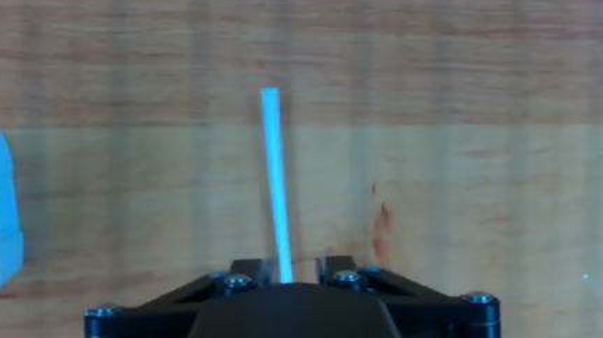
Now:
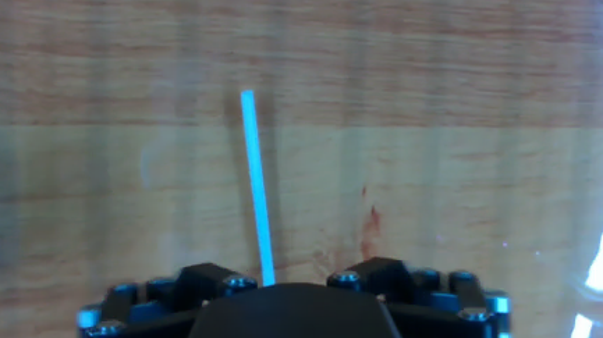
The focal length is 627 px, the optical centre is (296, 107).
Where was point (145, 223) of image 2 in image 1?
[163, 220]
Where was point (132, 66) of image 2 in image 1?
[150, 72]
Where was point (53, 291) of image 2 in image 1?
[79, 285]
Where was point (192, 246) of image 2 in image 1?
[208, 241]
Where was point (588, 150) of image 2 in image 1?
[601, 147]
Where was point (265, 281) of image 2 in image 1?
[281, 275]
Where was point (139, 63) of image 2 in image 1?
[156, 69]
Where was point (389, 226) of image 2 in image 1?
[399, 222]
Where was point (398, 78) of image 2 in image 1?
[403, 78]
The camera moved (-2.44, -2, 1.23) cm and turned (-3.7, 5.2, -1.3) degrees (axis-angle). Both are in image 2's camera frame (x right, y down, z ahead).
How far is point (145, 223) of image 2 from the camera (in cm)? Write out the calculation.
In image 1: (163, 220)
Lens distortion: small
With the camera's turn undone = (163, 220) rotated by (3.7, -5.2, 1.3) degrees = (102, 177)
Shift in y = 177 − 223 = -46 px
Pixels from centre = 177 − 107 = 70 px
Depth = (focal length × move down − pixels from centre × move ahead) / shift = (627 × (-2) − 70 × 1.23) / (-46) = (-1254 − 86.1) / (-46) = -1340.1 / (-46) = 29.1 cm
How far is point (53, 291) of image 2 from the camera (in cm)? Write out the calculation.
In image 1: (79, 285)
Lens distortion: small
With the camera's turn undone = (79, 285) rotated by (3.7, -5.2, 1.3) degrees = (13, 242)
Shift in y = 242 − 291 = -49 px
Pixels from centre = 242 − 107 = 135 px
Depth = (focal length × move down − pixels from centre × move ahead) / shift = (627 × (-2) − 135 × 1.23) / (-49) = (-1254 − 166.05) / (-49) = -1420.05 / (-49) = 29.0 cm
